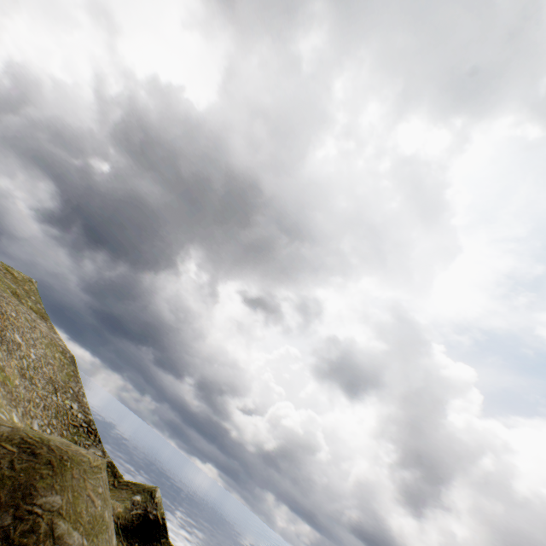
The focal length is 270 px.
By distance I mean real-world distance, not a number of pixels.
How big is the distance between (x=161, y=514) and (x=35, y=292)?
57.0 meters

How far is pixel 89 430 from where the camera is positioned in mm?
40312

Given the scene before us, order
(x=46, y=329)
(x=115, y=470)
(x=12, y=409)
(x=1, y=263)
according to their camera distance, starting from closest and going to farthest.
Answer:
(x=12, y=409), (x=115, y=470), (x=46, y=329), (x=1, y=263)

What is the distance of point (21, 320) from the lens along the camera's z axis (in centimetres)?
4059

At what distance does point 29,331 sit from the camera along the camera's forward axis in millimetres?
41281

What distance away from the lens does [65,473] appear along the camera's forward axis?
1653 centimetres

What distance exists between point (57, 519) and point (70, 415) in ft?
105

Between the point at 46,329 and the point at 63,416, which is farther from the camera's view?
the point at 46,329

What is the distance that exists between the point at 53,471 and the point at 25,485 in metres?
1.53

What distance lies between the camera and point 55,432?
35.0 metres

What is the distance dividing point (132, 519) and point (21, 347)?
85.6 feet

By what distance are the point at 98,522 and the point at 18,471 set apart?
5.87 metres

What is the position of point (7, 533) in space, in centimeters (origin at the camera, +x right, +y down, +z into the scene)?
(-1234, 1210, 1267)

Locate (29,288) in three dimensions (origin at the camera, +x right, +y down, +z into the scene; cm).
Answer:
(-5532, 358, 6200)

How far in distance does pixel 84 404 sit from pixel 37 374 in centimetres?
941

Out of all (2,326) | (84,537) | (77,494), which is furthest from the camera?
(2,326)

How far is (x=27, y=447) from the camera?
16.7 meters

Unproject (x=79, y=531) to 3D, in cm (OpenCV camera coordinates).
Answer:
(-1081, 1448, 1527)

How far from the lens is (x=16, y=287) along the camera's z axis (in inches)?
2196

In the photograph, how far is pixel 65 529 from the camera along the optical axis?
14.4m

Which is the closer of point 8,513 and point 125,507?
point 8,513

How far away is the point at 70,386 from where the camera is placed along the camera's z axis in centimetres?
4384
